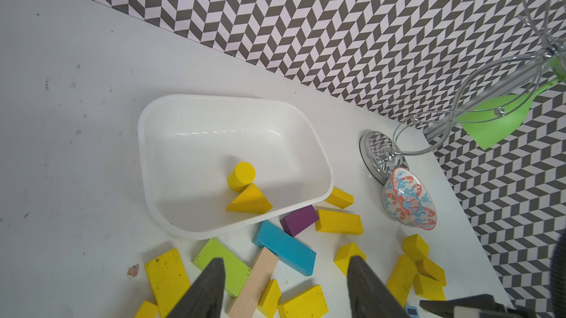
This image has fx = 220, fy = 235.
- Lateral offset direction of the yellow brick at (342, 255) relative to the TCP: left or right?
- right
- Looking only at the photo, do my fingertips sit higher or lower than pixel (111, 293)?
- higher
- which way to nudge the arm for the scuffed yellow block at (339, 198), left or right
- right
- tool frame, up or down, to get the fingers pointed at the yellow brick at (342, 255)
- down
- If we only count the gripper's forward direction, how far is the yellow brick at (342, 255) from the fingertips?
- 15.8 cm
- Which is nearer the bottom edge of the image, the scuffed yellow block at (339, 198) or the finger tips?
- the finger tips
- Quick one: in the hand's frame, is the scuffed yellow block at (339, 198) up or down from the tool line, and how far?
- 17.3 cm down
